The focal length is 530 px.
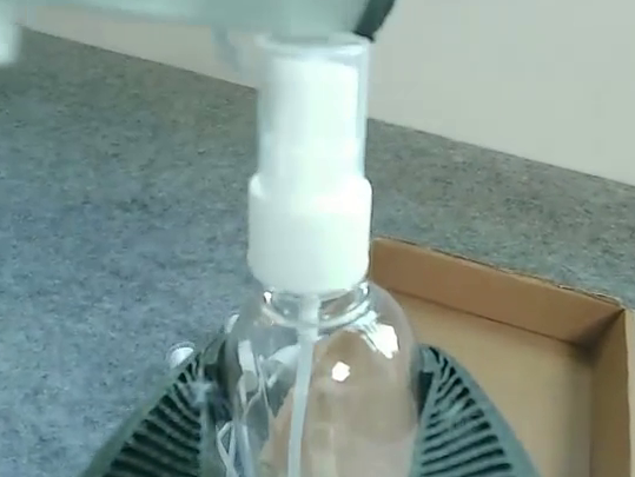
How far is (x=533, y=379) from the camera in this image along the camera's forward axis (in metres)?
0.29

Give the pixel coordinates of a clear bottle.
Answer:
(317, 393)

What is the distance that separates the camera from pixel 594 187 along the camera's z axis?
427 millimetres

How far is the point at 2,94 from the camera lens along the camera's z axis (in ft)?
1.72

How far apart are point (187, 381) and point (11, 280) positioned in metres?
0.30

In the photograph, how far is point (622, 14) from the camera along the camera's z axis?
0.37m

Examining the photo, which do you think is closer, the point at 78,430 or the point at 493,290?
the point at 78,430

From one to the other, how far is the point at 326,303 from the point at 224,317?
0.775 ft

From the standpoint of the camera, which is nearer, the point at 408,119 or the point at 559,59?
the point at 559,59

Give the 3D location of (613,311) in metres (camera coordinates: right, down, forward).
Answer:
(0.163, 0.040, 0.286)

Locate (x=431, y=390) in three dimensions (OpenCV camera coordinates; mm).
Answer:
(22, 30, 102)

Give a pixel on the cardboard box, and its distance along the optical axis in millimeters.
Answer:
[517,357], 304 millimeters

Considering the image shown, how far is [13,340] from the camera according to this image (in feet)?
1.03

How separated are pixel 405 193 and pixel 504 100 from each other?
0.12 m

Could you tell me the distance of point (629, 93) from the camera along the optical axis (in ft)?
1.30

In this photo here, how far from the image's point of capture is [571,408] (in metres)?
0.28

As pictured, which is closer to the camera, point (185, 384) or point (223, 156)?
point (185, 384)

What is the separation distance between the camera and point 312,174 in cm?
9.3
